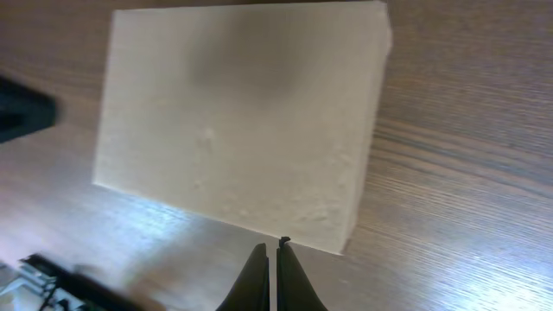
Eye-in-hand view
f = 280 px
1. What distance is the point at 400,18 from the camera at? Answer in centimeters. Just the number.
23.1
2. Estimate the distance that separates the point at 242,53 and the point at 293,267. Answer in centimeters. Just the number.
13.9
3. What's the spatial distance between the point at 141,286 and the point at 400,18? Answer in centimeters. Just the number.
46.8
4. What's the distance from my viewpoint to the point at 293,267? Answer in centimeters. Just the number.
7.5
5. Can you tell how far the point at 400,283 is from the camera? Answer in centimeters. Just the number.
26.6
